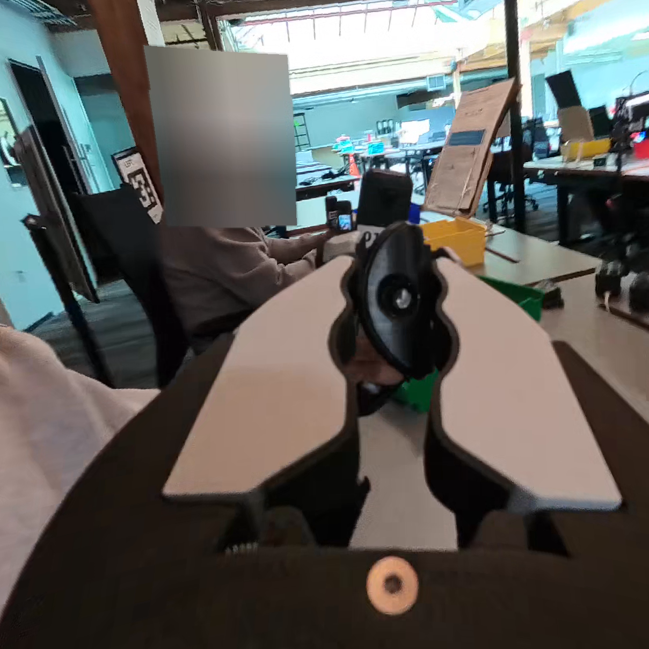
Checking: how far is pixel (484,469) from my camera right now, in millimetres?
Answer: Maybe 67 millimetres.
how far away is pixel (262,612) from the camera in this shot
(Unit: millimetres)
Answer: Looks like 53 millimetres.
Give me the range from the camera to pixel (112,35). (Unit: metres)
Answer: It's 1.685 metres away.
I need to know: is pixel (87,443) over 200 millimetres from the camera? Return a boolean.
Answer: true
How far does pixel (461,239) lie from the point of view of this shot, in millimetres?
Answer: Close to 1098 millimetres.
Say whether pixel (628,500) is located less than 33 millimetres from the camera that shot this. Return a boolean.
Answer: false
